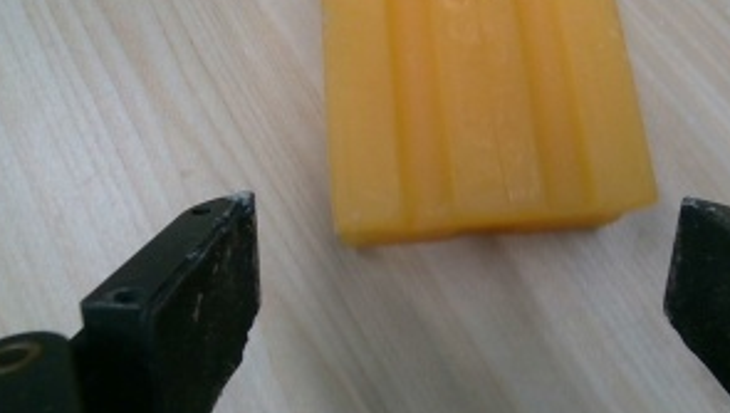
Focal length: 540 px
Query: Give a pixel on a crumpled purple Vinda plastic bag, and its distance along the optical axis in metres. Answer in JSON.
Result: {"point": null, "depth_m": null}
